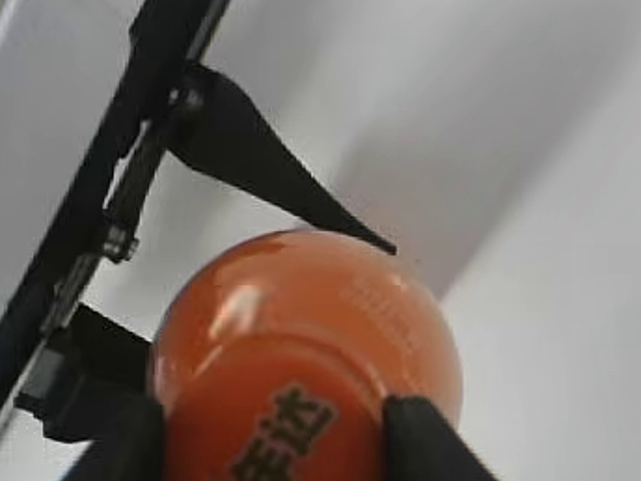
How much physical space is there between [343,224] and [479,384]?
4.81 inches

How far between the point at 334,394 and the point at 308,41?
0.828 ft

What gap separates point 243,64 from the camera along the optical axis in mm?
347

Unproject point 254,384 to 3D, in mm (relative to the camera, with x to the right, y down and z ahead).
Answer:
(-8, 18, 110)

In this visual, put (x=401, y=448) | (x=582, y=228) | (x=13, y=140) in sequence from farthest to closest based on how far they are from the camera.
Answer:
(x=582, y=228)
(x=13, y=140)
(x=401, y=448)

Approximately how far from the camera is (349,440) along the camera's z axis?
0.363 feet

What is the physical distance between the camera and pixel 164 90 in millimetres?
221

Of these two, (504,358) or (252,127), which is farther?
(504,358)

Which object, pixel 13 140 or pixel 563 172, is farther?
pixel 563 172

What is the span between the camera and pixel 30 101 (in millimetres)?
137

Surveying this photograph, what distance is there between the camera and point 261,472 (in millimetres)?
109

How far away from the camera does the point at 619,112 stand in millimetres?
337

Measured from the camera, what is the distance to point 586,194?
0.339 metres

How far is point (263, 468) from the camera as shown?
109 mm

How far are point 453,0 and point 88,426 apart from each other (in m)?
0.205

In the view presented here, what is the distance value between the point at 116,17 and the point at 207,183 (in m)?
0.201

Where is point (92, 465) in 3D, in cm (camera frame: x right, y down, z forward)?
(-2.5, 2.4, 9.7)
